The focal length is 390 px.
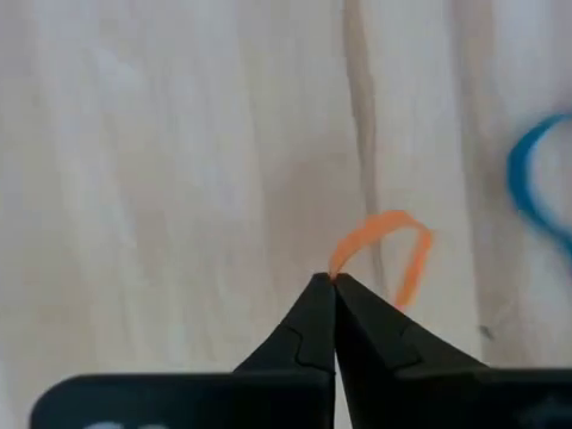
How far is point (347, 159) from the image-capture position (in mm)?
177

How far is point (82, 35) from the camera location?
0.177 metres

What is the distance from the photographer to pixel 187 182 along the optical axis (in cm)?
17.9

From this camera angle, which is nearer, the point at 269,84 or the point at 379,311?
the point at 379,311

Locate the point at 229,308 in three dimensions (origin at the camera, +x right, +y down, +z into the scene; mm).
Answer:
(-27, 44, 183)

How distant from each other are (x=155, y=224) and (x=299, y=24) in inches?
4.44

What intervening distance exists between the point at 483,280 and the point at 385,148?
0.255ft

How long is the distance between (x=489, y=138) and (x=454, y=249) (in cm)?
5.3

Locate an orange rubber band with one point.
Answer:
(381,253)

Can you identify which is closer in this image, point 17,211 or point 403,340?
point 403,340

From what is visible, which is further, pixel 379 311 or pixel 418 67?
pixel 418 67

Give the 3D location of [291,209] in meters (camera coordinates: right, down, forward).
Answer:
(0.003, -0.002, 0.179)

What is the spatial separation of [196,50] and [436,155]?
0.393 ft

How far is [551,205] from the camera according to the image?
0.176 meters

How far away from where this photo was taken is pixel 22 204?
0.182 m

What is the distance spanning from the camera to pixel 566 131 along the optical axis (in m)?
0.174

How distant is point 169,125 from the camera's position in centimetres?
17.8

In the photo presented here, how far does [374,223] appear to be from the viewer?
0.179 meters
